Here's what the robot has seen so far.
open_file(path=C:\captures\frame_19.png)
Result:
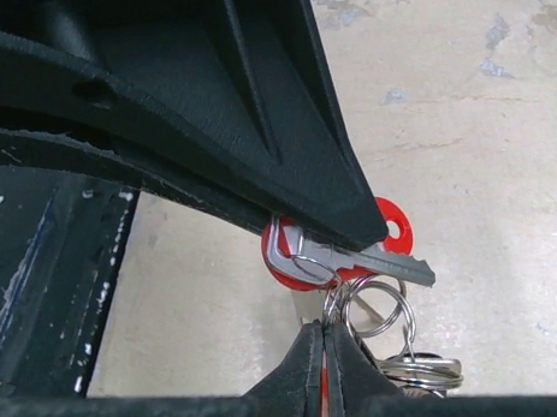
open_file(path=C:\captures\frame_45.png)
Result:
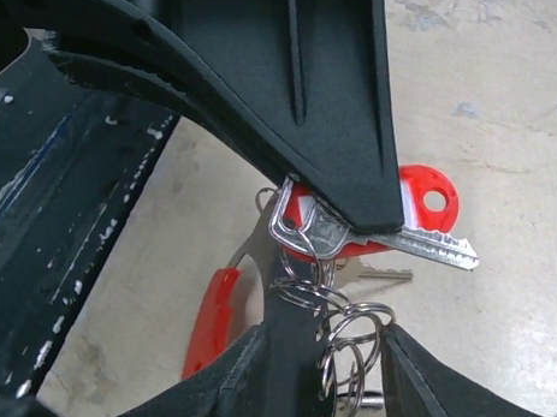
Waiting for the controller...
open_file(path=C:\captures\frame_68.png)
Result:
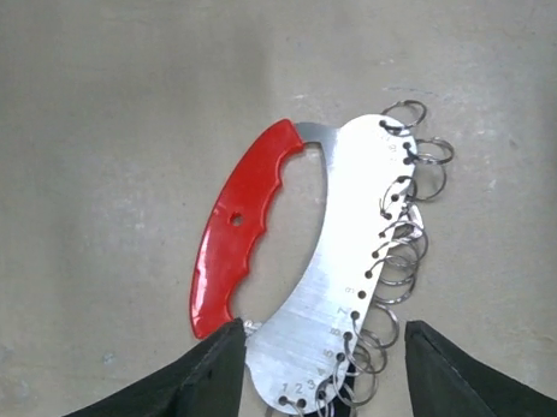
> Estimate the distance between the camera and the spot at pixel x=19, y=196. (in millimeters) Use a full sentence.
Seen from the camera, the spot at pixel x=19, y=196 lies at a depth of 288 mm.
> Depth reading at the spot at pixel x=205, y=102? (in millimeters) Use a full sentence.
Measured from the camera, the spot at pixel x=205, y=102 is 288 mm away.
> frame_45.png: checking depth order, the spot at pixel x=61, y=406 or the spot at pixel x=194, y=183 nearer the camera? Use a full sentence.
Of the two, the spot at pixel x=61, y=406 and the spot at pixel x=194, y=183, the one nearest the camera is the spot at pixel x=61, y=406.
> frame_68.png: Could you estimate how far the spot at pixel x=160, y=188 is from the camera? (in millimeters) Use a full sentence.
The scene depth at the spot at pixel x=160, y=188 is 278 mm.
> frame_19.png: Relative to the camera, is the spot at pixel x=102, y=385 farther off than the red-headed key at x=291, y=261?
yes
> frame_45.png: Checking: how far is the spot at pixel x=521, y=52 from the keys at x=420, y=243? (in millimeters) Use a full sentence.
The actual distance between the spot at pixel x=521, y=52 and the keys at x=420, y=243 is close to 304 mm.
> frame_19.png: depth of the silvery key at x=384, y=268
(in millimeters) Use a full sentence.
The scene depth at the silvery key at x=384, y=268 is 142 mm.
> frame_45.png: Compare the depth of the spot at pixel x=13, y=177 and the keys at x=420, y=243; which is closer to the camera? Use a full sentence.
Between the spot at pixel x=13, y=177 and the keys at x=420, y=243, the lens is nearest to the keys at x=420, y=243.
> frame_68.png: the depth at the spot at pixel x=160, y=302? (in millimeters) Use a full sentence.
The camera sees the spot at pixel x=160, y=302 at a depth of 262 mm.
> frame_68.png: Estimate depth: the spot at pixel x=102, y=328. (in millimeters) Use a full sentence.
The distance from the camera to the spot at pixel x=102, y=328 is 262 mm.
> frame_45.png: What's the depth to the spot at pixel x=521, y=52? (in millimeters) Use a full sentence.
The distance between the lens and the spot at pixel x=521, y=52 is 369 mm.
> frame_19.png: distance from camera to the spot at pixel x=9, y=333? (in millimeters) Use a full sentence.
Measured from the camera, the spot at pixel x=9, y=333 is 323 mm away.
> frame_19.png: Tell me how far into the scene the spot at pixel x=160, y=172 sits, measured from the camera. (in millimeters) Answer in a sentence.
The distance from the camera to the spot at pixel x=160, y=172 comes out to 136 mm.
